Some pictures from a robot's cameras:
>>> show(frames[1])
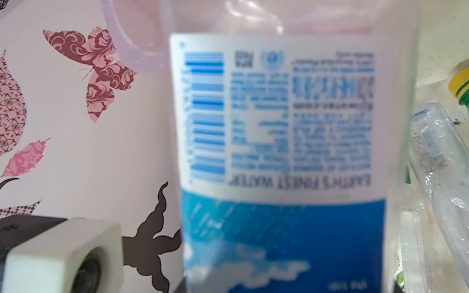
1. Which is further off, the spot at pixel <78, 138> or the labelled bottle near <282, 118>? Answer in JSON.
{"estimate": "spot at pixel <78, 138>"}
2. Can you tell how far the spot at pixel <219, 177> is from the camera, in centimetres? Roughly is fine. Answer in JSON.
{"estimate_cm": 7}
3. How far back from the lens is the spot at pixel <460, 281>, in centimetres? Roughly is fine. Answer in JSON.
{"estimate_cm": 33}
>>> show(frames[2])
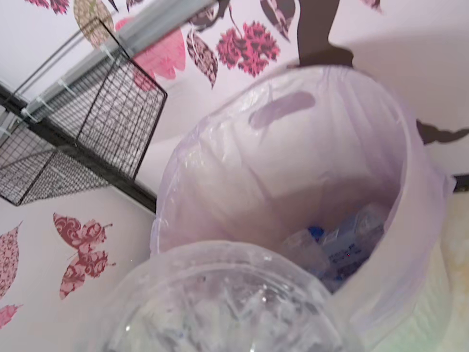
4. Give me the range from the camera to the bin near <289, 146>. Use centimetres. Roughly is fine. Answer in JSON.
{"estimate_cm": 44}
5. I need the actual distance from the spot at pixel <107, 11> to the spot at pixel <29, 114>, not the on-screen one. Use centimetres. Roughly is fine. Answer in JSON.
{"estimate_cm": 31}
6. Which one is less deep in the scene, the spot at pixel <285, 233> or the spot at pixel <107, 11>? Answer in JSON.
{"estimate": "spot at pixel <107, 11>"}
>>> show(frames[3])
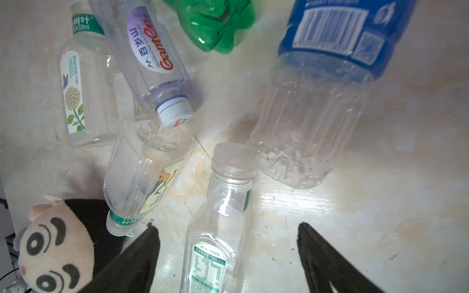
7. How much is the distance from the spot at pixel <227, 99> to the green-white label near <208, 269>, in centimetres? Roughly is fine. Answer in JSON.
{"estimate_cm": 15}
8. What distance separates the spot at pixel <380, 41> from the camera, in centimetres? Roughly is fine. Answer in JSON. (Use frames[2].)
{"estimate_cm": 40}
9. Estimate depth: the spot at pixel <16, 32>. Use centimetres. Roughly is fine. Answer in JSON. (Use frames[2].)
{"estimate_cm": 49}
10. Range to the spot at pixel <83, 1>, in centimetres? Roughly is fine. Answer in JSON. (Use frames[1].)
{"estimate_cm": 69}
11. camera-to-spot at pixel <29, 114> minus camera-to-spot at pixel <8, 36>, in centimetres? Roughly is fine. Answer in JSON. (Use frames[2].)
{"estimate_cm": 11}
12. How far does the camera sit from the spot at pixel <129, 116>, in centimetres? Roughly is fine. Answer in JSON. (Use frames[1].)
{"estimate_cm": 75}
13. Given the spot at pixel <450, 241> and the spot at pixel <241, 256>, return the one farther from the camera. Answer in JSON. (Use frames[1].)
{"estimate": "spot at pixel <450, 241>"}
